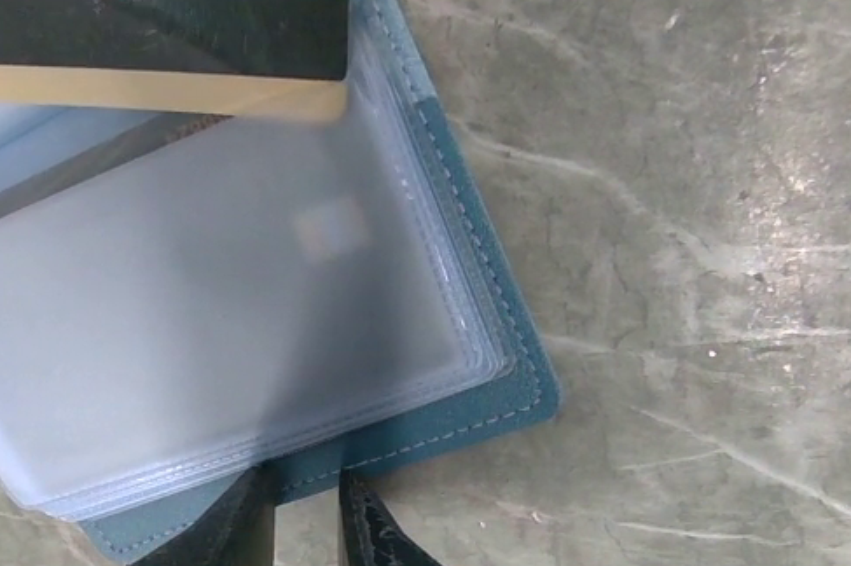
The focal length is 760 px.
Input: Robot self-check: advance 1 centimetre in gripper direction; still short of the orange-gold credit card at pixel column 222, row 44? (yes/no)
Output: yes
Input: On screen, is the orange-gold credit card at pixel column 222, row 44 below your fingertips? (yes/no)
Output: no
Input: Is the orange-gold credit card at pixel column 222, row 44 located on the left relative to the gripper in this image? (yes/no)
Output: yes
